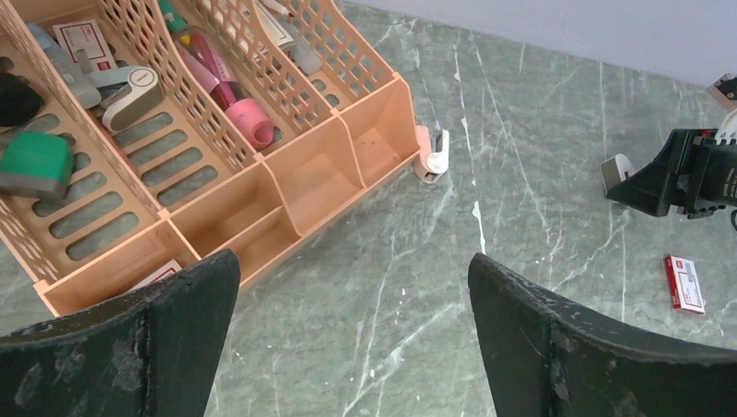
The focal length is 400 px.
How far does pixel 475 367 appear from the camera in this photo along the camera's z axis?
0.393m

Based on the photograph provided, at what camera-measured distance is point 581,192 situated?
20.63 inches

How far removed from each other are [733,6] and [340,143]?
622 mm

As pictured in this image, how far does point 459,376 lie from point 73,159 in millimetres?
408

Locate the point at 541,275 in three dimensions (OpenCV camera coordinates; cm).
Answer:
(19.9, 7.7, 45.7)

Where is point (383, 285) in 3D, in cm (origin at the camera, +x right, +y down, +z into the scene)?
(1.5, 7.6, 39.6)

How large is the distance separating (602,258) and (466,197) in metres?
0.195

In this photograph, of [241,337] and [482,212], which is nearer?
[241,337]

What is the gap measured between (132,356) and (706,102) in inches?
36.16

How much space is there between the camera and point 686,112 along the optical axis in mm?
668

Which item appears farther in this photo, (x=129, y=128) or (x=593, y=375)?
(x=129, y=128)

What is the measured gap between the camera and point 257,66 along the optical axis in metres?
0.397

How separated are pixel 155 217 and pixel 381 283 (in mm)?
216

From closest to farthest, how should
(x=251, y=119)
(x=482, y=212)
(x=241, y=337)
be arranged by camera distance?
(x=241, y=337) < (x=251, y=119) < (x=482, y=212)

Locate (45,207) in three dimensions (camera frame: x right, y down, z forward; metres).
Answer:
(-0.271, -0.001, 0.332)

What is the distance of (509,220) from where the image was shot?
1.548 feet

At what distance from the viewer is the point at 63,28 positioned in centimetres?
37.2

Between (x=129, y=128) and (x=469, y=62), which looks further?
(x=469, y=62)

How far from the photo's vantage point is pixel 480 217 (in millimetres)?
461

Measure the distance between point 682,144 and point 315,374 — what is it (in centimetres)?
44.8

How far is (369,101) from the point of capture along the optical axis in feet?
1.219

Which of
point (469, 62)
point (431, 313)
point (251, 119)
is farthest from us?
point (469, 62)

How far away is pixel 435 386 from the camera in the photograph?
37.4 centimetres
